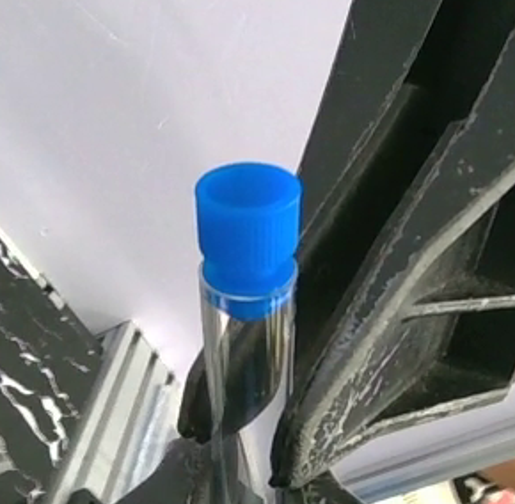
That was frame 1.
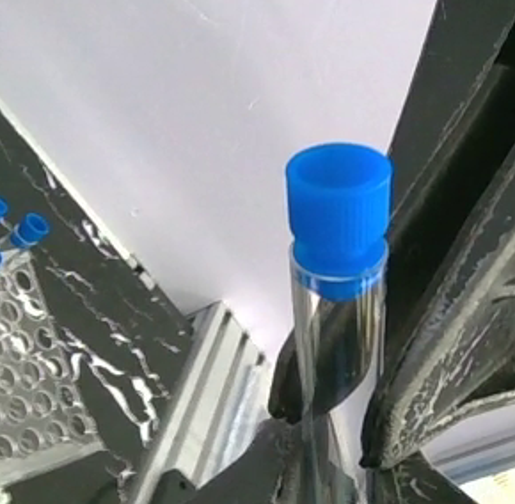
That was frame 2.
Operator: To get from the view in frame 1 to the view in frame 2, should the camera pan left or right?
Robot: Left.
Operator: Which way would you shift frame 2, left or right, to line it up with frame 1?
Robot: Left.
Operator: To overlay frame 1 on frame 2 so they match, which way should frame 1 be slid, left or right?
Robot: Right.
